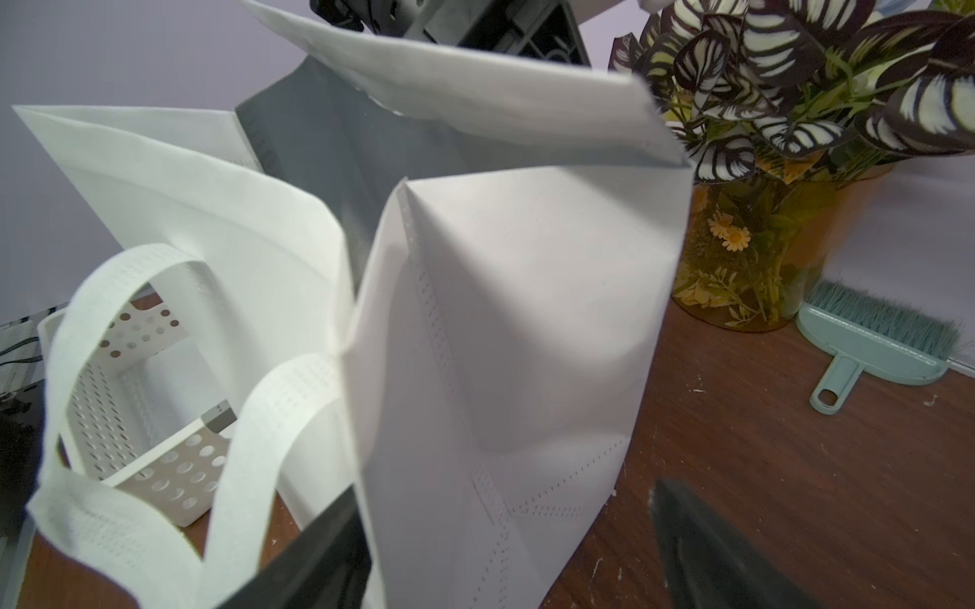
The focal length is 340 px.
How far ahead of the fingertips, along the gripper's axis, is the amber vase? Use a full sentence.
The forward distance from the fingertips along the gripper's axis to the amber vase is 10.0 inches.
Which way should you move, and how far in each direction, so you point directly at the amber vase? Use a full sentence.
The planar move that aligns the end effector with the amber vase is 9.5 inches right and 0.3 inches up.
